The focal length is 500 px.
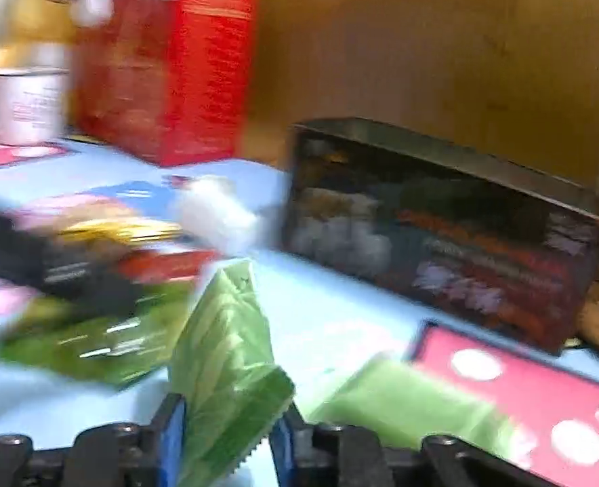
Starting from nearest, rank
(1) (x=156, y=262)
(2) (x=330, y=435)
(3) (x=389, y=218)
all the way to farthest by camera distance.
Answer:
(2) (x=330, y=435), (1) (x=156, y=262), (3) (x=389, y=218)

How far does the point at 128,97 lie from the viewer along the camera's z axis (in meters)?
0.493

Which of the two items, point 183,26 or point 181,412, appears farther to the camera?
point 183,26

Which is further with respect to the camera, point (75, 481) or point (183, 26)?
point (183, 26)

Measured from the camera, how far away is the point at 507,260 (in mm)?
269

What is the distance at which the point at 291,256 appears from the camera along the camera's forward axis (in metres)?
0.331

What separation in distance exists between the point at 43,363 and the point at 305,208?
0.184 m

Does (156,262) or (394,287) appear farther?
(394,287)

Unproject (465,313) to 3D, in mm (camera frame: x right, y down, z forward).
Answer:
(99, 39, 287)

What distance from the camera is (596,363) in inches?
10.37

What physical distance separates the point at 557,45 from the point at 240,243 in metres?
0.305

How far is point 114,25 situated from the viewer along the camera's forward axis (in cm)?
48.0

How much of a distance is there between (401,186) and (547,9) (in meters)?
0.228

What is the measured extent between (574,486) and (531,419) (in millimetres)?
43

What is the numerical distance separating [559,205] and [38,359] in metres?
0.270

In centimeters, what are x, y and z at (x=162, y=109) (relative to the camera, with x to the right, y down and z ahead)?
(-12.7, -13.0, 46.2)

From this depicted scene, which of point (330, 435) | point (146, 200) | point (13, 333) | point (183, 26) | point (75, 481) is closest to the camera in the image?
point (75, 481)

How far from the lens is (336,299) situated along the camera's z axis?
28.8cm

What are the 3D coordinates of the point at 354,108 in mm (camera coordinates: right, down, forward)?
(57, -135, 495)

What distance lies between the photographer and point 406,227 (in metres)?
0.292

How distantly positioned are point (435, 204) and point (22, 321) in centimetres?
22.7

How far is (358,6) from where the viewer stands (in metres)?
0.452

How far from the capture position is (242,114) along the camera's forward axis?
1.828 ft
